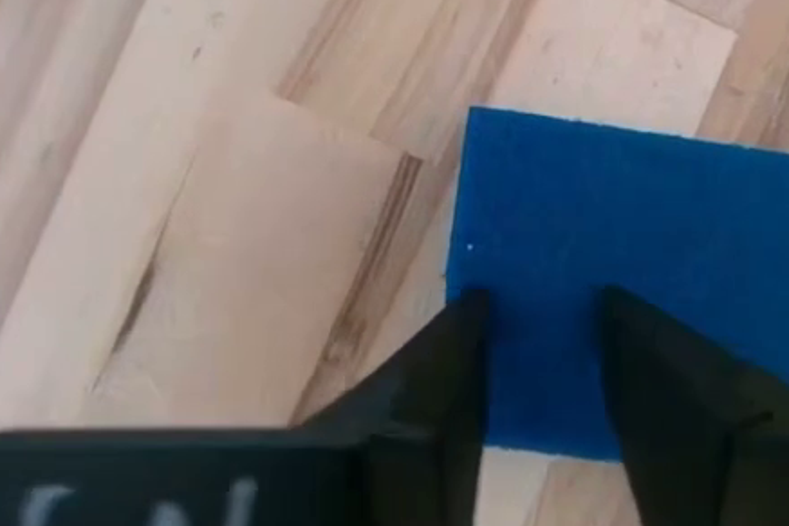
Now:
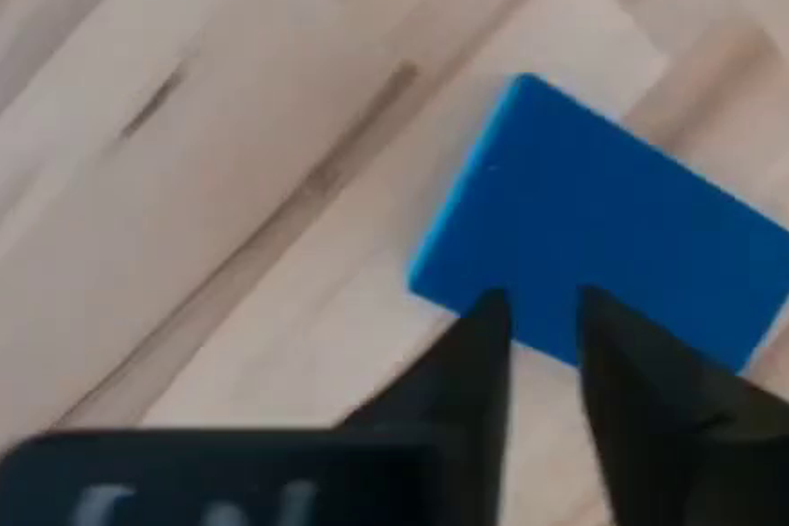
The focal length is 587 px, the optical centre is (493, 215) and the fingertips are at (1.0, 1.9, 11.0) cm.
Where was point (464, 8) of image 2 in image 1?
[452, 66]
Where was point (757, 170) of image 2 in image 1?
out of view
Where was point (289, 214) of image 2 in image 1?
[326, 379]
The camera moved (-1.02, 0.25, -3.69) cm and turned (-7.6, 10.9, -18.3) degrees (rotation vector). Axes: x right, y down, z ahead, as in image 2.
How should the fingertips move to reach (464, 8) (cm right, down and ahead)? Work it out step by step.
Match in image 1: (452, 66)
Lens distortion: small
With the camera's turn undone = (452, 66) rotated by (7.6, -10.9, 18.3) degrees = (400, -48)
Disparity in x = 400 - 464 = -64 px
Pixels from centre = 400 - 493 = -93 px
Depth = (focal length · move right - pixels from centre · move ahead) / disparity = (587 · (-1.02) - (-93) · (-3.69)) / (-64) = (-598.74 - 343.17) / (-64) = -941.91 / (-64) = 14.7 cm
Right of the camera = (x - centre x) · depth / focal length = (464 - 493) · 14.7 / 587 = -0.7 cm
Down from the camera = (y - centre y) · depth / focal length = (8 - 215) · 14.7 / 587 = -5.2 cm
From the fingertips = (right, down, depth) - fingertips = (-0.7, -5.2, 14.7) - (1.0, 1.9, 11.0) = (-1.7, -7.1, 3.7) cm
Between the fingers? no
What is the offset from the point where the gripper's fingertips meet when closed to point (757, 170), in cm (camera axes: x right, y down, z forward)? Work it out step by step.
Match in image 1: out of view, so can't triangulate
Estimated depth ≈ 17.6 cm
Right of the camera = (x - centre x) · depth / focal length = (757 - 493) · 17.6 / 587 = 7.9 cm
Down from the camera = (y - centre y) · depth / focal length = (170 - 215) · 17.6 / 587 = -1.3 cm
From the fingertips = (right, down, depth) - fingertips = (7.9, -1.3, 17.6) - (1.0, 1.9, 11.0) = (6.9, -3.2, 6.6) cm
Between the fingers? no
